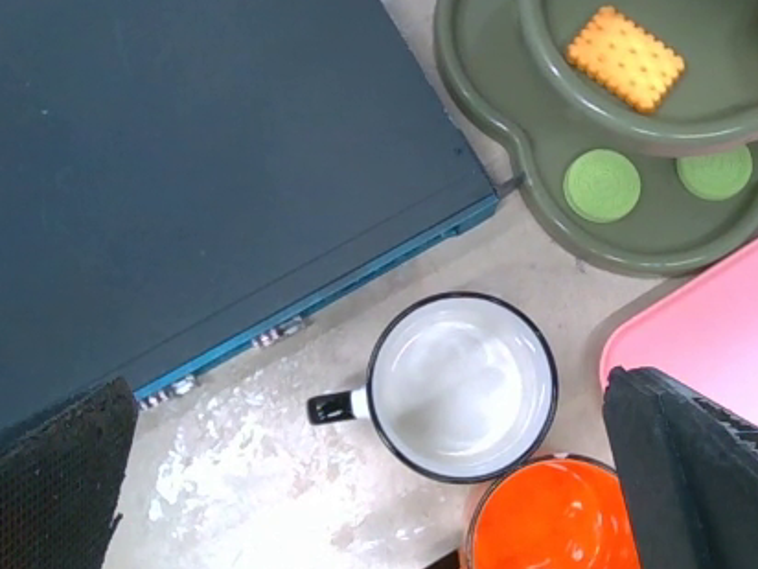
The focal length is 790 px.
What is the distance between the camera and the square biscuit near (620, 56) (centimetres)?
34.9
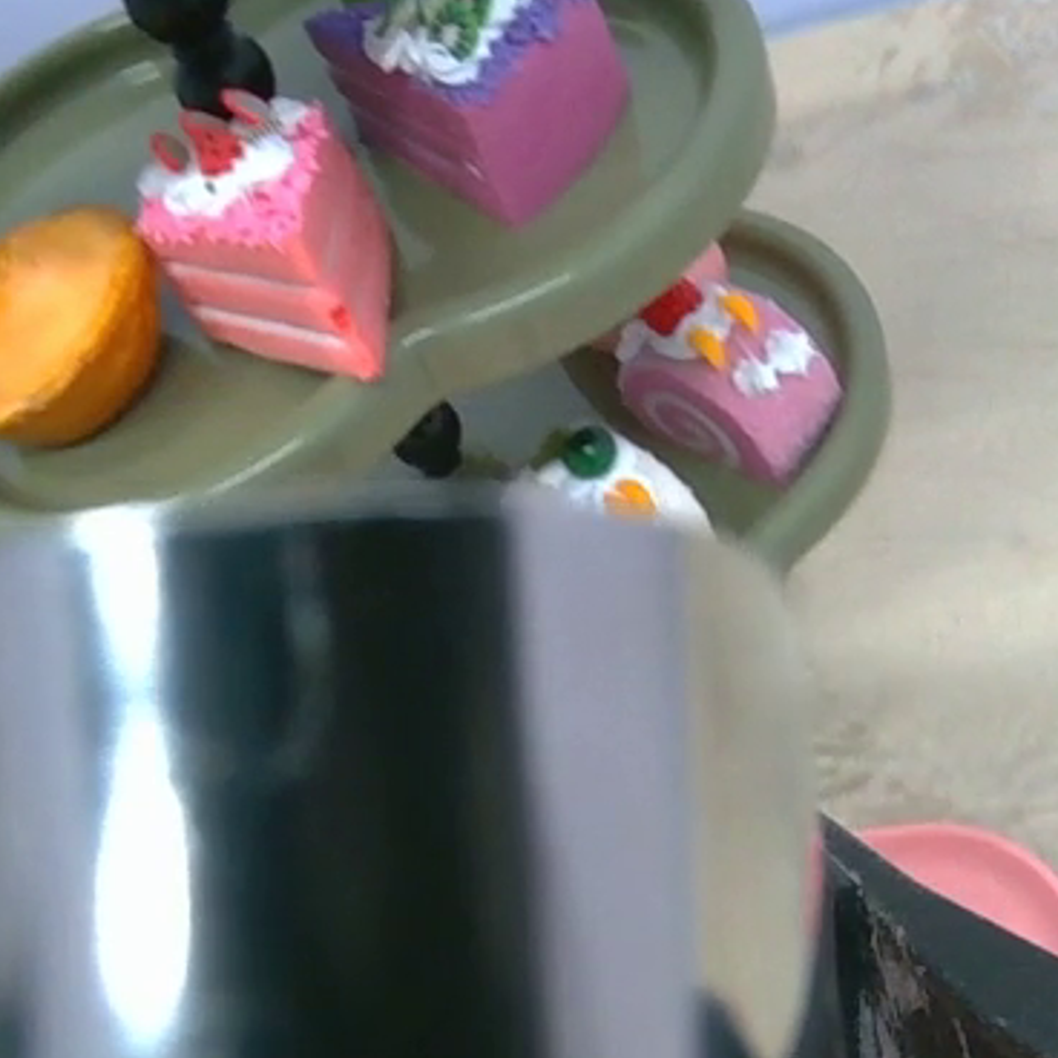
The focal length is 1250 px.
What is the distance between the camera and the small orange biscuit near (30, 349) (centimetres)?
26.8
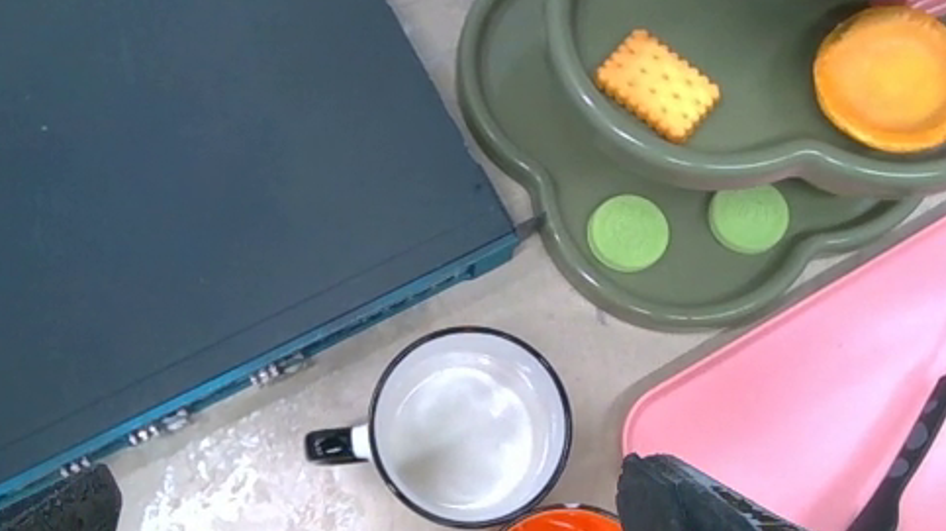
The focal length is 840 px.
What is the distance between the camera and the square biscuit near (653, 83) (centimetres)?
35.0
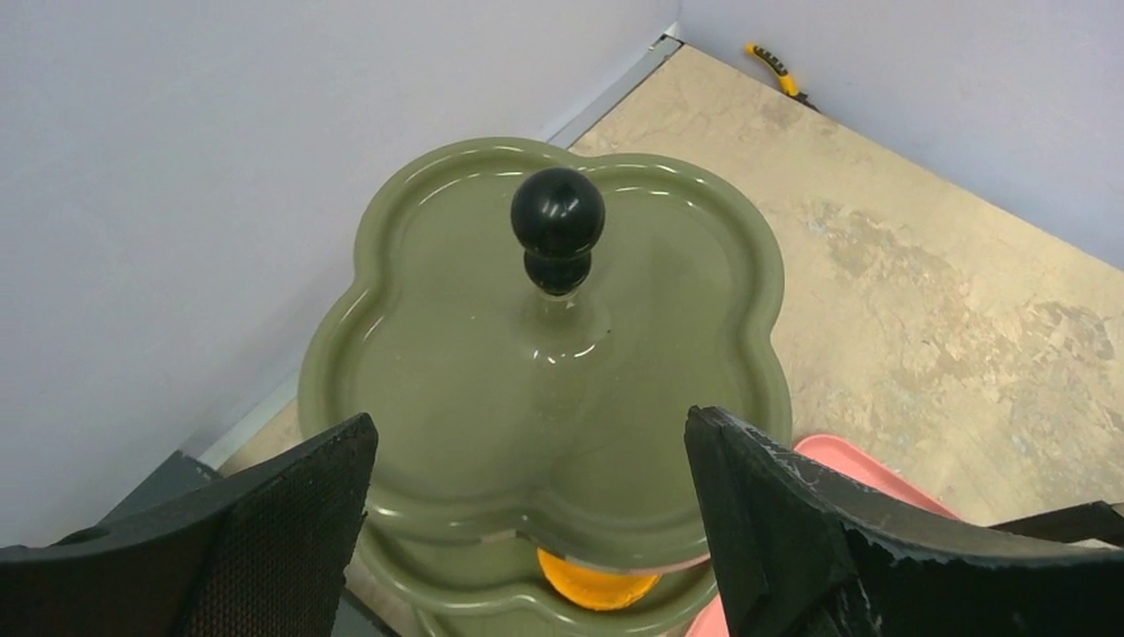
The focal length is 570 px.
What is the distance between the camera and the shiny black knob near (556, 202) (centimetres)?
16.9
